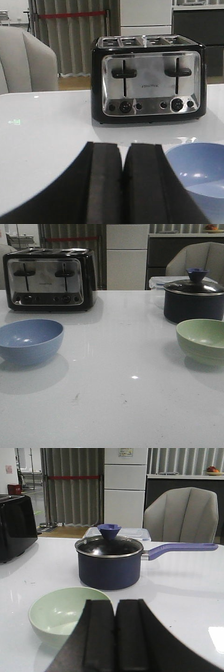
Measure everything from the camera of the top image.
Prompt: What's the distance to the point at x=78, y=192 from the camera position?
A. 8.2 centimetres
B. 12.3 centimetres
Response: A.

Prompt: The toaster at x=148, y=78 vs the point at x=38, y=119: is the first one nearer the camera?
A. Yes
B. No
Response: A.

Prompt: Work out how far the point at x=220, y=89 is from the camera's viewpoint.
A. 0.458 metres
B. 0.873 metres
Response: B.

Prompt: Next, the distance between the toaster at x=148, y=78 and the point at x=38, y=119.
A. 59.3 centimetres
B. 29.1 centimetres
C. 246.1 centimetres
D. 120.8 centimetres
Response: B.

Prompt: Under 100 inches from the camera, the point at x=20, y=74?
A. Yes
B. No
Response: A.

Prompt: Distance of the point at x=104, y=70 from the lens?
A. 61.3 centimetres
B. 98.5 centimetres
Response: A.

